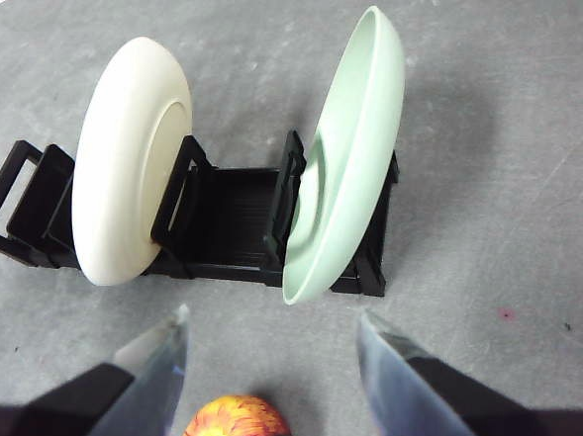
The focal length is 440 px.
Query: Does the end effector need a leftward or rightward shift to align with the apple at (232, 435)?
Result: Left
Query: How far vertically does the apple at (232, 435) sit from the gripper's forward line, in the gripper's own frame? I need it in meters.
Result: Down 0.143 m
Query: What's the forward offset of the apple at (232, 435) from the fingertips along the tool axis? I need it in meters.
Result: Around 0.098 m
